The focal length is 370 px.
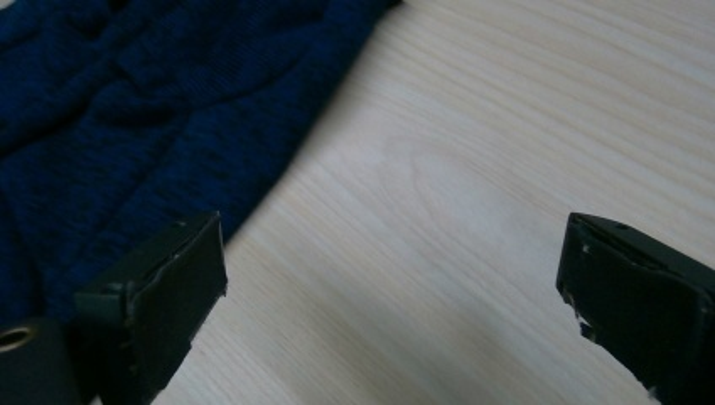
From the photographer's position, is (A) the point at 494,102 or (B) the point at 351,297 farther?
(A) the point at 494,102

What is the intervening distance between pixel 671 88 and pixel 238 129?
0.615ft

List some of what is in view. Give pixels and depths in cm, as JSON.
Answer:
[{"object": "garment", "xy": [144, 108], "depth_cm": 15.7}]

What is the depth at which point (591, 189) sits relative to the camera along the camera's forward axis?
0.469ft

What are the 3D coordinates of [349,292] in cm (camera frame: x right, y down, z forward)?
(-0.3, 3.3, 13.5)

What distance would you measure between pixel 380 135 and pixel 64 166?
13.5 centimetres

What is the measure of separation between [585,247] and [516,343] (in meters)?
0.059

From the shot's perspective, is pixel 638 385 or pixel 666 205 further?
pixel 666 205

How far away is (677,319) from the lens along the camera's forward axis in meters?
0.060

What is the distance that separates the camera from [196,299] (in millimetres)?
77

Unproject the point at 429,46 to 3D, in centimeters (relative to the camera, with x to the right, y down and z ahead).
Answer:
(3.6, -7.7, 18.0)

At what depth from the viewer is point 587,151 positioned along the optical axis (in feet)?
0.492

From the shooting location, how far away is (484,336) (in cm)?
12.5

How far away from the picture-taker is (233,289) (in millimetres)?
139

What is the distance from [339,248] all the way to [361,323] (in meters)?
0.029

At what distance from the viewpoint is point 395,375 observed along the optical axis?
0.123 m

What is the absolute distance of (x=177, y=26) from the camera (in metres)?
0.160
